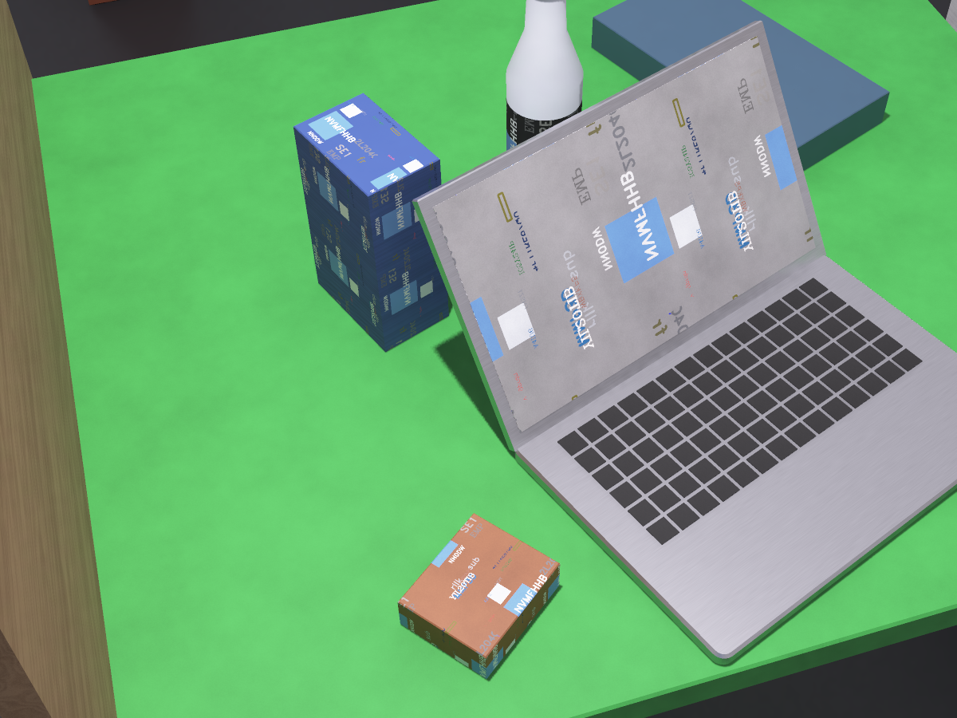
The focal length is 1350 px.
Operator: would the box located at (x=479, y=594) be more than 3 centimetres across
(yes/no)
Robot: yes
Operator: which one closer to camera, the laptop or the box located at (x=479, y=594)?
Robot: The box is closest.
